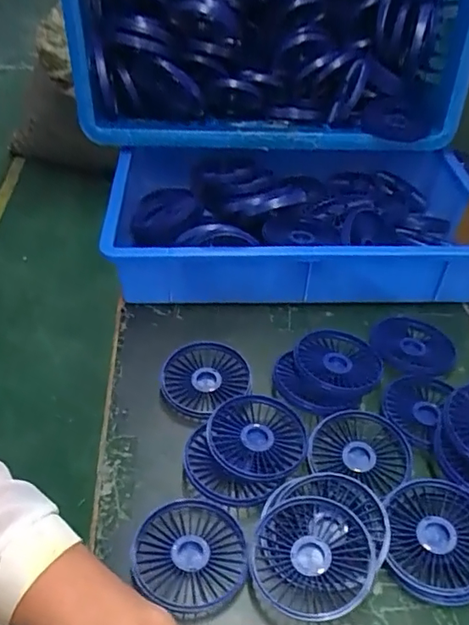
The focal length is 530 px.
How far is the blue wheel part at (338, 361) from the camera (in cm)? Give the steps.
Edges: (294, 355), (381, 365)
True size ≈ 8.8 cm
Size in pixels = sqrt((381 - 294)^2 + (365 - 355)^2) = 88 px
Depth = focal length * true size / size in pixels = 530 * 8.8 / 88 = 53.0 cm
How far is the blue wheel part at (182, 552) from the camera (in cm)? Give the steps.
Edges: (189, 499), (189, 620)
True size ≈ 9.3 cm
Size in pixels = 620 - 499 = 121 px
Depth = focal length * true size / size in pixels = 530 * 9.3 / 121 = 40.7 cm
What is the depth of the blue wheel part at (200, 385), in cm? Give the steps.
Edges: (160, 380), (250, 380)
True size ≈ 8.9 cm
Size in pixels = 250 - 160 = 90 px
Depth = focal length * true size / size in pixels = 530 * 8.9 / 90 = 52.4 cm
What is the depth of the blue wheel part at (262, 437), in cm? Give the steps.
Edges: (206, 436), (307, 436)
True size ≈ 9.0 cm
Size in pixels = 307 - 206 = 101 px
Depth = focal length * true size / size in pixels = 530 * 9.0 / 101 = 47.2 cm
